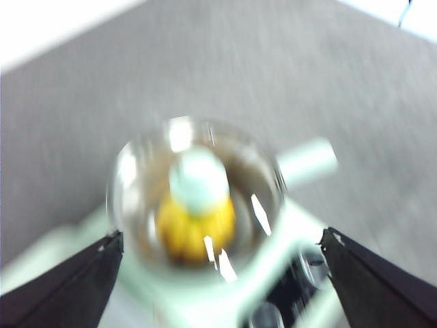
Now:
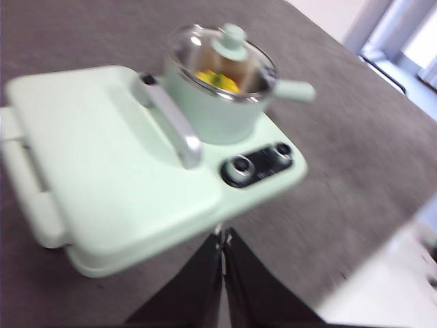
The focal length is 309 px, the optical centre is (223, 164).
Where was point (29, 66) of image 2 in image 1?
out of view
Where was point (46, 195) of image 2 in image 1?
out of view
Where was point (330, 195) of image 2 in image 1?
hidden
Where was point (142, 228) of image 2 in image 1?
out of view
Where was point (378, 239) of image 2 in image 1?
out of view
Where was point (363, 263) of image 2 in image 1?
out of view
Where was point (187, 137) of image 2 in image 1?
out of view
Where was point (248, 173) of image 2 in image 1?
out of view
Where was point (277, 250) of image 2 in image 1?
out of view
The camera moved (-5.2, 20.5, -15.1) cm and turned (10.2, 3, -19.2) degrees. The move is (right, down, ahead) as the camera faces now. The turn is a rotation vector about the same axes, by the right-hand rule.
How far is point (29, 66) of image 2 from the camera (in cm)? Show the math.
Match in image 1: out of view, so can't triangulate
Depth ≈ 51.3 cm
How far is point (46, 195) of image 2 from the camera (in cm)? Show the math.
Match in image 1: out of view, so can't triangulate
Depth ≈ 30.1 cm
